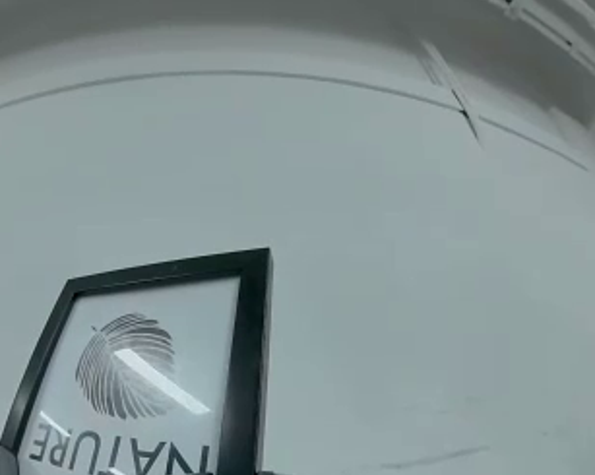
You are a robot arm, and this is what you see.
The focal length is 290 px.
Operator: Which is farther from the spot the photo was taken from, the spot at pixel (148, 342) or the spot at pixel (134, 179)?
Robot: the spot at pixel (134, 179)
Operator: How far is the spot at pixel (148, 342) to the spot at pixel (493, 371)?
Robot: 78.6cm
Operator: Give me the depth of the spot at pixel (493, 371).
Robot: 62.0cm
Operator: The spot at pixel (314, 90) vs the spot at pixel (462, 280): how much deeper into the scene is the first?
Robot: 23.5cm
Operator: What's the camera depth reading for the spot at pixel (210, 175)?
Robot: 70.1cm
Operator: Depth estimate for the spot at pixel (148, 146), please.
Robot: 71.4cm
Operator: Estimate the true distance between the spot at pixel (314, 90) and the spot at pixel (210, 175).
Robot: 48.4cm
